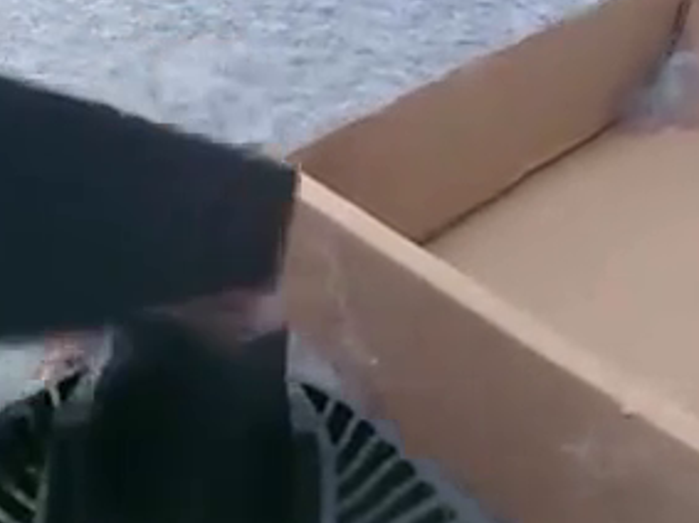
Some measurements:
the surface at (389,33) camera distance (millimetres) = 354
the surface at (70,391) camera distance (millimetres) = 118
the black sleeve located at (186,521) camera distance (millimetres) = 116
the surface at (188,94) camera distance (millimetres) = 318
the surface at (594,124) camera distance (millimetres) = 300
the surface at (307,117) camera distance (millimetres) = 310
